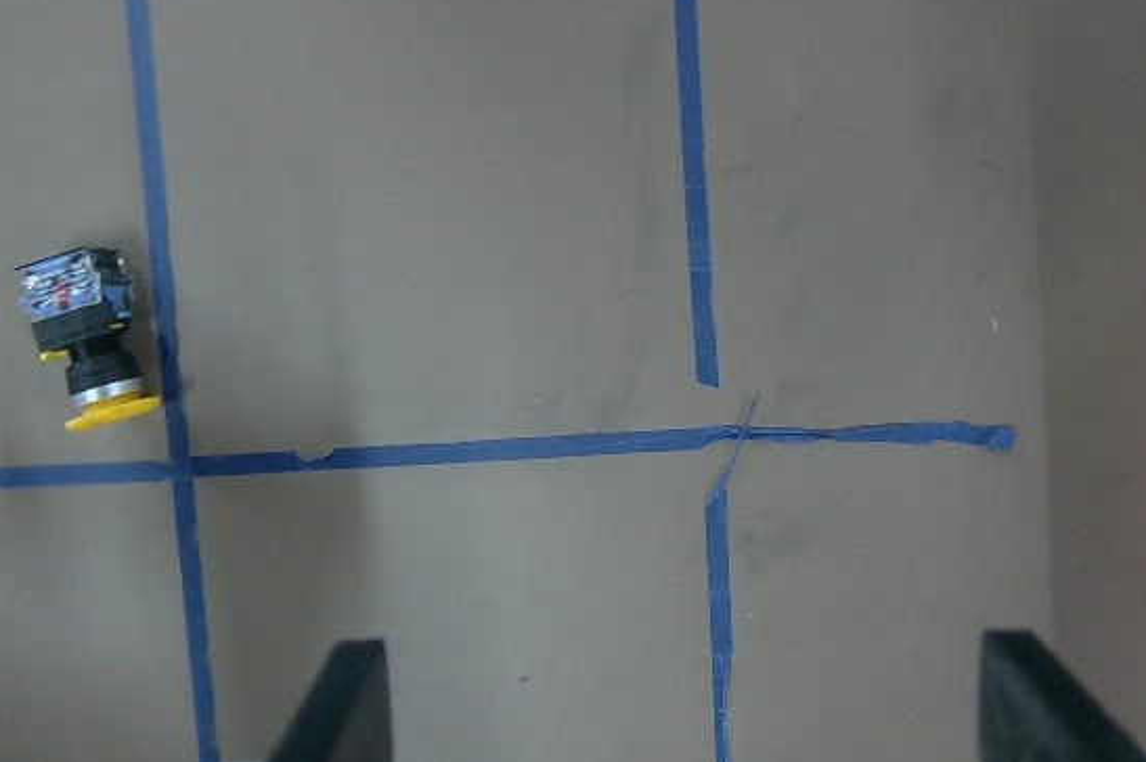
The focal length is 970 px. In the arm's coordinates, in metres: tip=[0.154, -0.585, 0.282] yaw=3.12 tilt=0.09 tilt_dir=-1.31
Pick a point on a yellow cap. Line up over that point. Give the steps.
Yellow cap: pixel (120, 409)
Spot straight below the gripper: (654, 428)
Offset right in the picture: about -0.226 m
Offset up in the picture: about 0.017 m
Picture right, in the arm's axes = (cos(yaw), sin(yaw)) = (cos(3.12), sin(3.12)) = (-1.000, 0.022)
Picture up, in the arm's axes = (-sin(yaw), cos(yaw)) = (-0.022, -1.000)
Move = offset right * picture right + offset up * picture up = -0.226 * (-1.000, 0.022) + 0.017 * (-0.022, -1.000) = (0.226, -0.022) m
Goal = tip + move = (0.154, -0.585) + (0.226, -0.022) = (0.380, -0.607) m
Length of the move = sqrt(0.226^2 + (-0.022)^2) = 0.227 m
Lined up before the move (within 0.02 m)? 0.227 >= 0.02, so no
